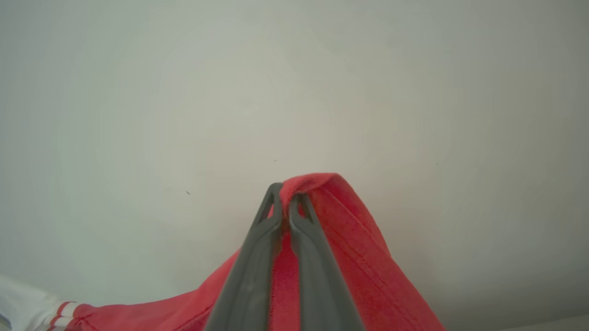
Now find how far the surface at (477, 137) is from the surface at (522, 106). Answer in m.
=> 0.056m
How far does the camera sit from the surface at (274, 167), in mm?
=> 289mm
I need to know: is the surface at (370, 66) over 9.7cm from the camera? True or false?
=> true
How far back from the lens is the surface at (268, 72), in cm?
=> 24.7cm
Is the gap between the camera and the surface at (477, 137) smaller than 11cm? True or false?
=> false
